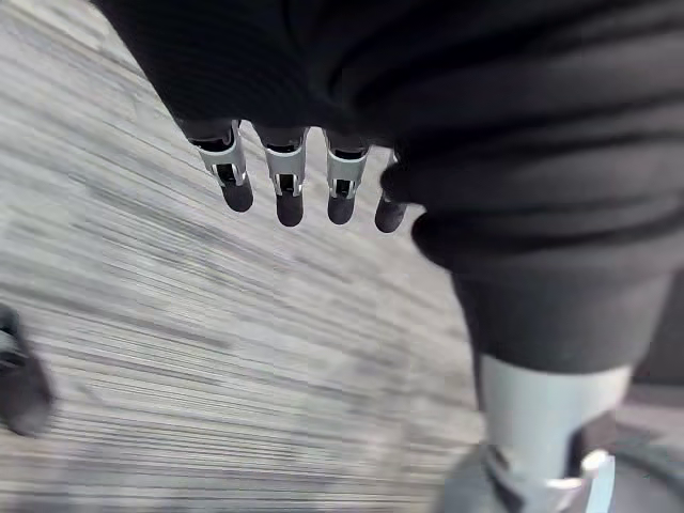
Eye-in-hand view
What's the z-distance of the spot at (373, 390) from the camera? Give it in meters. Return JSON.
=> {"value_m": 0.728}
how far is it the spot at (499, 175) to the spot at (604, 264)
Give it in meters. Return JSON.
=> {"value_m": 0.028}
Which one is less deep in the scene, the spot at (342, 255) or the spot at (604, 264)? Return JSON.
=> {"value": "spot at (604, 264)"}
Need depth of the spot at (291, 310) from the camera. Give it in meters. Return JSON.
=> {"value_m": 0.649}
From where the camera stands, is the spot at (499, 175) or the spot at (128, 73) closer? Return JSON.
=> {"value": "spot at (499, 175)"}
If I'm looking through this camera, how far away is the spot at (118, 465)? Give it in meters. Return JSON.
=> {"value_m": 0.467}
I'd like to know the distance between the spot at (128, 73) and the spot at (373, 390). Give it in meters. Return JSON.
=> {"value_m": 0.778}
